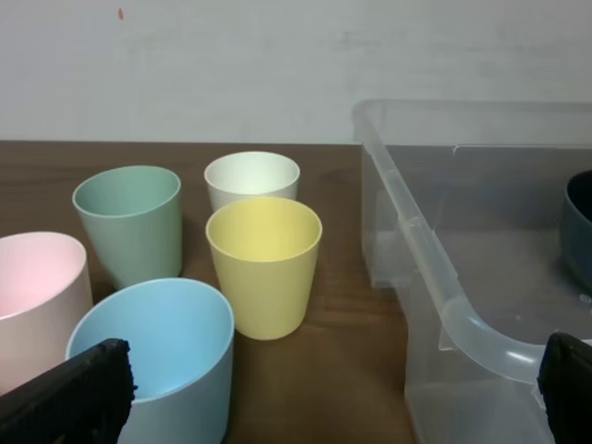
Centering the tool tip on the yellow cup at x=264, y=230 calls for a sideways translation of 48 millimetres left.
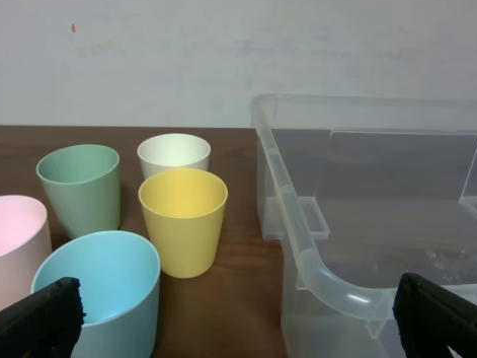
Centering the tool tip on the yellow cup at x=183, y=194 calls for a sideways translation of 48 millimetres left.
